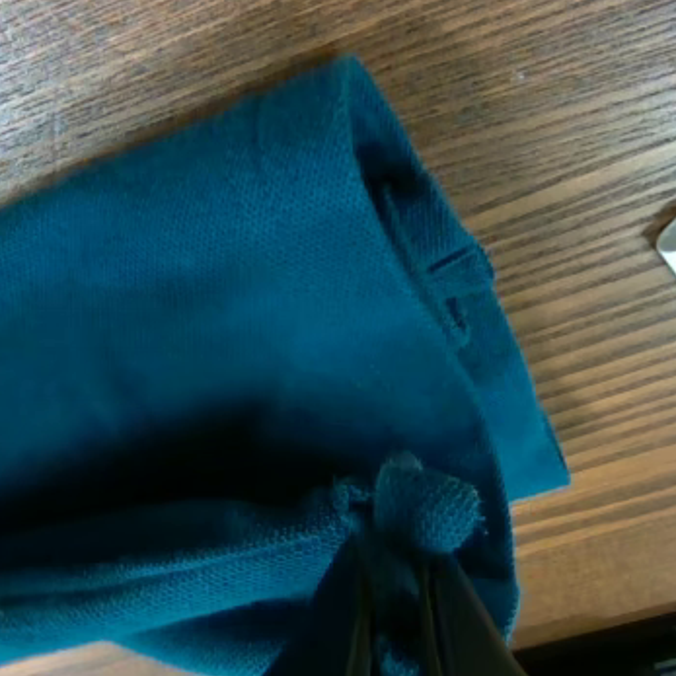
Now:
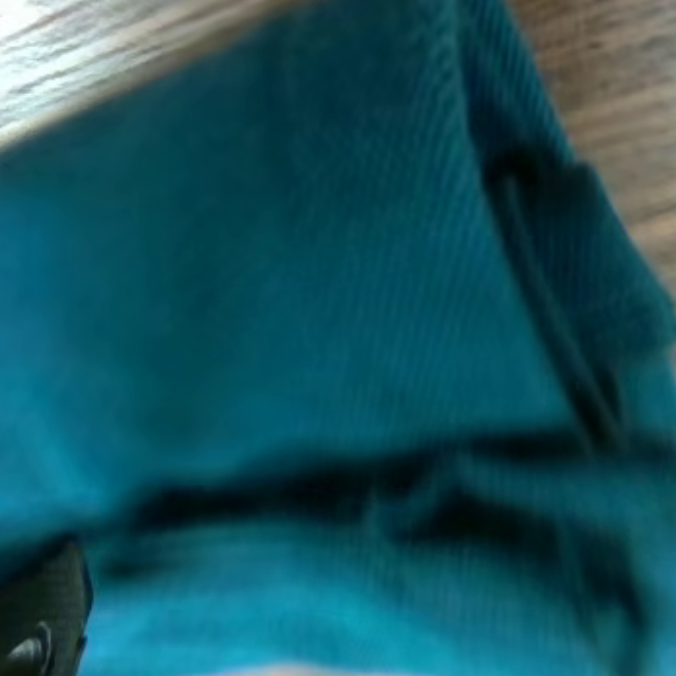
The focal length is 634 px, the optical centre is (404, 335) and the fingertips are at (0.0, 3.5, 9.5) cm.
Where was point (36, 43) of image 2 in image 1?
[96, 107]
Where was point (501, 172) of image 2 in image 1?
[381, 180]
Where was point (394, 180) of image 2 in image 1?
[319, 174]
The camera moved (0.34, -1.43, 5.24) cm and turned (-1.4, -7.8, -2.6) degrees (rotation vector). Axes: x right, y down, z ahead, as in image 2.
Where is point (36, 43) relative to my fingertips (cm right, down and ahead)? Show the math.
In image 1: (96, 107)
Lens distortion: small
With the camera's turn undone = (96, 107) rotated by (1.4, 7.8, 2.6) degrees = (205, 91)
Parallax in x = 205 − 36 = 169 px
Pixels from centre = 205 − 404 = -199 px
Depth = (focal length × move right − pixels from centre × move ahead) ÷ parallax = (634 × 0.34 − (-199) × 5.24) ÷ 169 = (215.56 − (-1042.76)) ÷ 169 = 1258.32 ÷ 169 = 7.4 cm
Right of the camera = (x − centre x) × depth ÷ focal length = (36 − 404) × 7.4 ÷ 634 = -4.3 cm
Down from the camera = (y − centre y) × depth ÷ focal length = (43 − 335) × 7.4 ÷ 634 = -3.4 cm
Offset = (right, down, depth) − fingertips = (-4.3, -3.4, 7.4) − (0.0, 3.5, 9.5) = (-4.3, -6.9, -2.1) cm
If I closed now, would that point be between the fingertips? no
